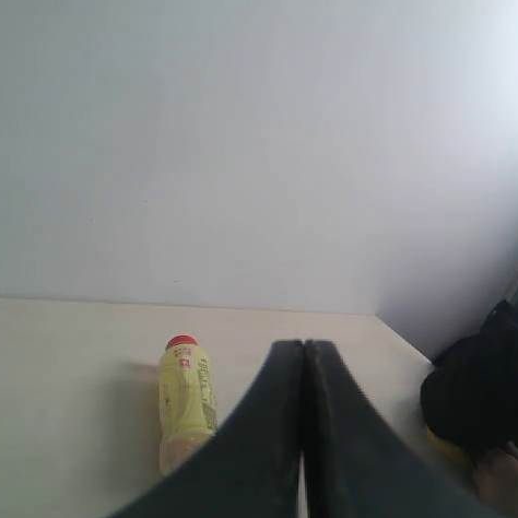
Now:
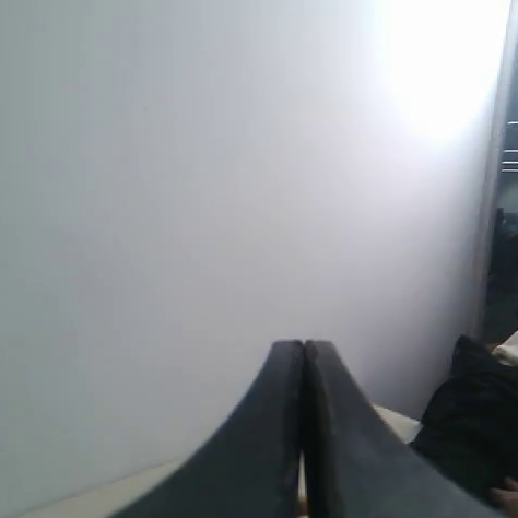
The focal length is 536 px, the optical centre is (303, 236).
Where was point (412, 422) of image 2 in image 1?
[424, 360]
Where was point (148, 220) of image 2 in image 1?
[251, 79]
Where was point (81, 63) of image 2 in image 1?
out of view
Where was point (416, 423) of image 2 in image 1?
[428, 363]
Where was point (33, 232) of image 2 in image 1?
[144, 51]
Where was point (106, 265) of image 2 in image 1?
[200, 110]
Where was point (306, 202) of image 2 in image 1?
[404, 117]
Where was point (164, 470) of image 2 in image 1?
[191, 318]
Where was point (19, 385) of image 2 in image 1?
[91, 195]
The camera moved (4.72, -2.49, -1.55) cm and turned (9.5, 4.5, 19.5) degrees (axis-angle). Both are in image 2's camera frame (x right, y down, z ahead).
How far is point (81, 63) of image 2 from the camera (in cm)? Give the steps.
Same point in image 1: out of view, so can't triangulate
Depth by eye ≈ 67.5 cm
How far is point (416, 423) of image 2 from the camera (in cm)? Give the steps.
Same point in image 1: (428, 363)
Lens distortion: small
Corrected for the turn = (428, 363) rotated by (-9.5, -4.5, -19.5) degrees = (441, 412)
Disparity in x = 441 - 416 = 25 px
Pixels from centre = 441 - 303 = 138 px
Depth = (focal length · move right - pixels from centre · move ahead) / disparity = (536 · 4.72 - 138 · (-1.55)) / 25 = (2529.92 - (-213.9)) / 25 = 2743.82 / 25 = 109.8 cm
